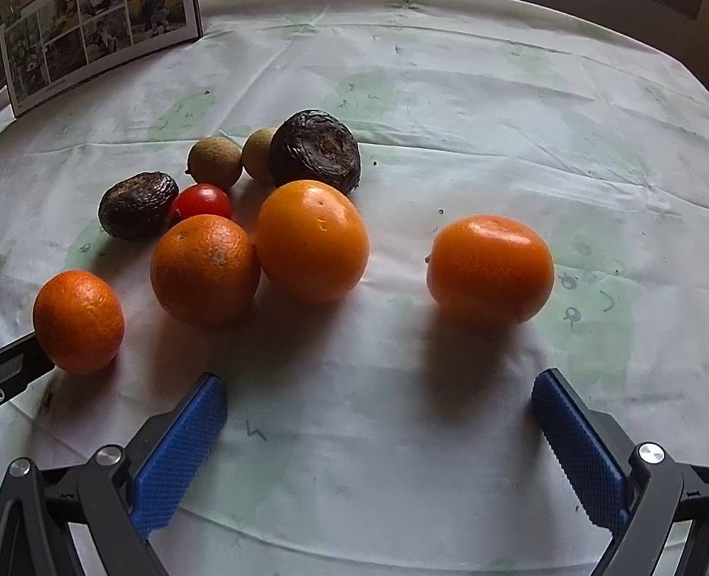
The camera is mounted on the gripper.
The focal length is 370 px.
<question>What is the depth value of the surface at (374,84)? Report lengths in cm.</question>
<answer>21.6</answer>
<question>is the surface at (166,554) behind the surface at (567,227) depth-wise
Yes or no?</question>
<answer>no</answer>
<question>Find the depth of the surface at (355,275). Report lengths in cm.</question>
<answer>11.8</answer>
<question>Checking: how far is the surface at (168,303) from my camera right now? Report lengths in cm.</question>
<answer>11.2</answer>
<question>Guess how far the surface at (564,57) is from the lens. Report lengths in cm.</question>
<answer>24.6</answer>
<question>Estimate the distance from the camera to the surface at (486,249). Report lengths in cm.</question>
<answer>10.4</answer>
<question>How much distance lies between the surface at (374,84) and the surface at (486,249), point to point? Report lengths in cm.</question>
<answer>16.7</answer>
